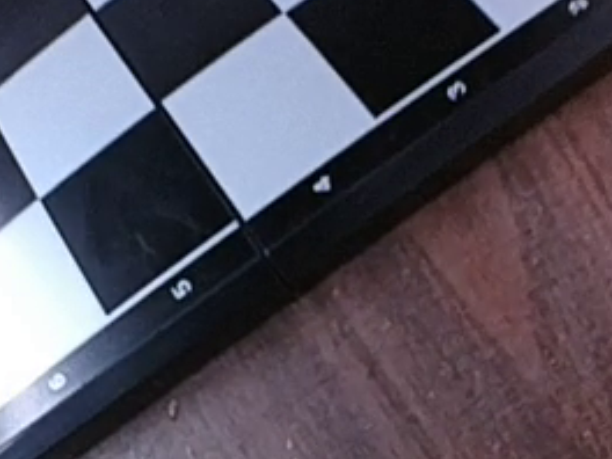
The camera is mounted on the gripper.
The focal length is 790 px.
The z-distance from the camera to the spot at x=17, y=158 is 0.16 m.
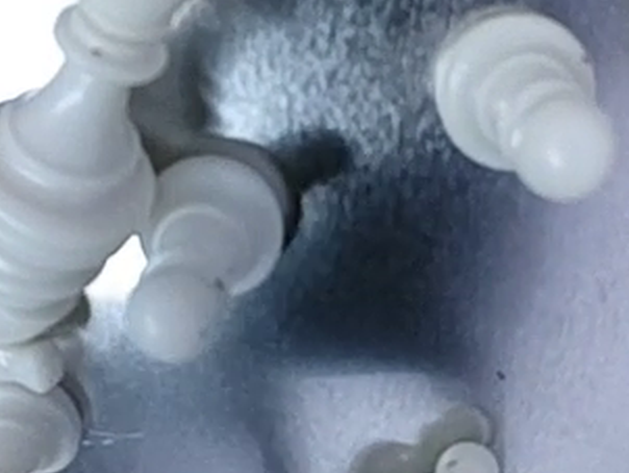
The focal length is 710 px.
The z-distance from the camera to the spot at x=242, y=30 is 0.07 m.
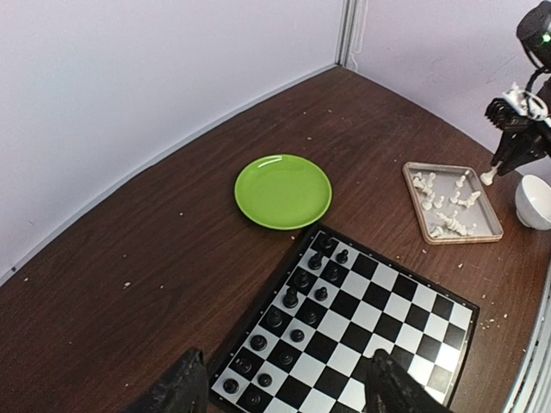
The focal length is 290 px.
The z-distance from the camera to the spot at x=77, y=176 is 0.41 m.
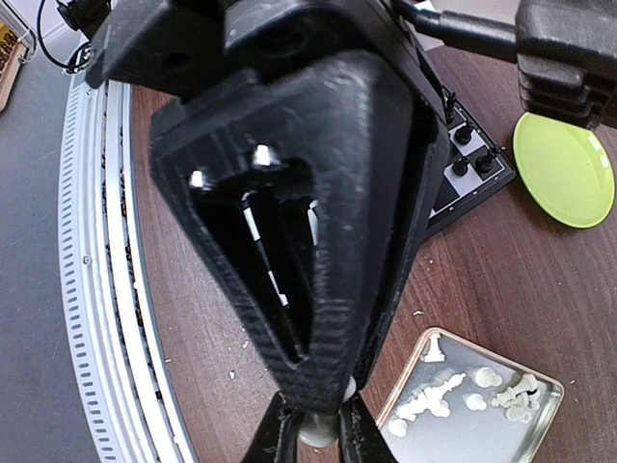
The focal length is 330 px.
The z-distance from the camera to the spot at x=185, y=436 is 0.26 m.
